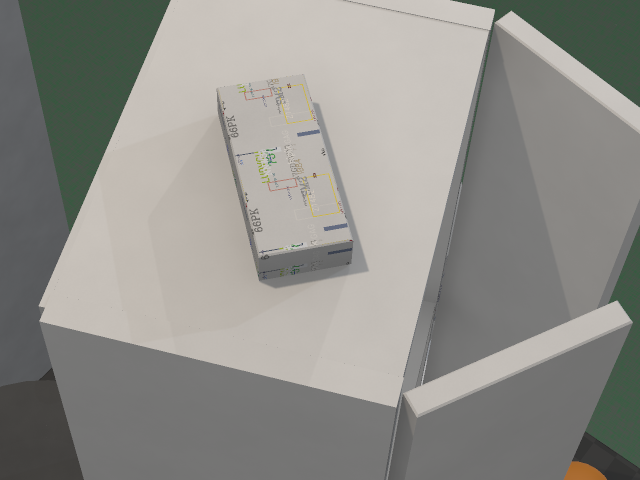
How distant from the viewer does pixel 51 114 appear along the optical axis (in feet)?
8.197

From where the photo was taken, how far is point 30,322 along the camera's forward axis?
6.325 ft

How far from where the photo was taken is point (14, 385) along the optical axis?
4.217ft

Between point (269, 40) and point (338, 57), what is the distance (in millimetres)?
40

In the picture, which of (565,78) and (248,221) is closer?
(248,221)

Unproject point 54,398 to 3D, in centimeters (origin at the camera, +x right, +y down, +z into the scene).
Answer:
(-25.1, 15.0, 128.5)

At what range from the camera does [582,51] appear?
2.623 m

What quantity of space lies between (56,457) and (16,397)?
0.070 metres

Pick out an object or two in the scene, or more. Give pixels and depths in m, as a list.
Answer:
- box (283, 177): 0.673 m

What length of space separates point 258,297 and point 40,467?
66.7cm

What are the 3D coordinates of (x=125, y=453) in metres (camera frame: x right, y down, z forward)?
(-0.108, 0.119, 0.755)

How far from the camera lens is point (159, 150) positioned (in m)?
0.708

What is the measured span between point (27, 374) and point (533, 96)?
4.525 ft

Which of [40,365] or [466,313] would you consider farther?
[40,365]

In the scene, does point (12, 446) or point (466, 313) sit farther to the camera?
point (12, 446)

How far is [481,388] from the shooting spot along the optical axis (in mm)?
637

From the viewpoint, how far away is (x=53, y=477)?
125.4cm

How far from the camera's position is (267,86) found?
27.75 inches
